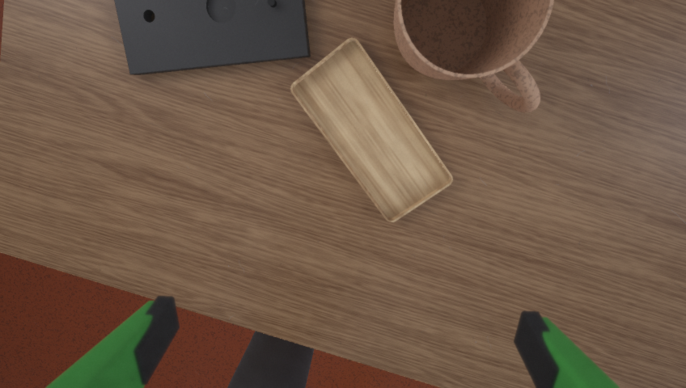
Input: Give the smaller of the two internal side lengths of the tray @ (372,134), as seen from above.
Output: roughly 65mm
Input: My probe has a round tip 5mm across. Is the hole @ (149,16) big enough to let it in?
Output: yes
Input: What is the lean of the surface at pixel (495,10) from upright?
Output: roughly 6 deg
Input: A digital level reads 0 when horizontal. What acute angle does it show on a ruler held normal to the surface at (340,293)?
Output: roughly 90 deg
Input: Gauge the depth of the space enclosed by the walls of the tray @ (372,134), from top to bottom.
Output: roughly 8mm
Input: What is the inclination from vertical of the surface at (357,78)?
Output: roughly 90 deg
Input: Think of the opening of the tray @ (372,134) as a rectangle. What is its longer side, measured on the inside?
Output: roughly 144mm
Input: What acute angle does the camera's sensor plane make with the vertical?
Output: roughly 75 deg
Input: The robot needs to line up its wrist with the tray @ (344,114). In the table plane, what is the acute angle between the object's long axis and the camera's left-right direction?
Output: roughly 53 deg
